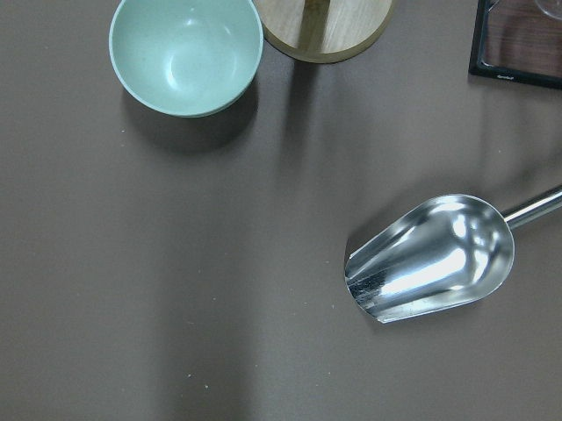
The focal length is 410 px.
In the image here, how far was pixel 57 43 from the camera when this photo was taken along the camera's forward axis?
409 mm

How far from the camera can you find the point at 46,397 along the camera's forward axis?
38.5 centimetres

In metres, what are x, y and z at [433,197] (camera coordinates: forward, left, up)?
(0.398, -0.148, 0.011)

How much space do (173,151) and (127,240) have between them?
0.098 meters

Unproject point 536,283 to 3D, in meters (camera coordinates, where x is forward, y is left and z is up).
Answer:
(0.392, -0.246, -0.072)

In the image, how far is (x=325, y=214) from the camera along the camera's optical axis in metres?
0.397

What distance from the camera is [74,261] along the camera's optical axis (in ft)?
1.292

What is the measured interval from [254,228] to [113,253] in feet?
0.454

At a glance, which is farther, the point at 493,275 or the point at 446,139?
the point at 446,139

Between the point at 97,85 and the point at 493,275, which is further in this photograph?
the point at 97,85

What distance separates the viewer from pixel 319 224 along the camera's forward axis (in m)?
0.396

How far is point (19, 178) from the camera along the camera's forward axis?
39.9 centimetres

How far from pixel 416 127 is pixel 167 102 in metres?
0.243

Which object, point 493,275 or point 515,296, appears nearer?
point 493,275

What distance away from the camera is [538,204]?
0.350 m

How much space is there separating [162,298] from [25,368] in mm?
147

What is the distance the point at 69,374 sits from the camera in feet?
1.269

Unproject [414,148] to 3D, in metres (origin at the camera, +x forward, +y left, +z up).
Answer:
(0.401, -0.130, 0.060)

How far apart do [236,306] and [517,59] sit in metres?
0.368

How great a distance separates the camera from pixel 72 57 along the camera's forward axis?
0.408 m

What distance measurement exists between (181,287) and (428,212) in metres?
0.242
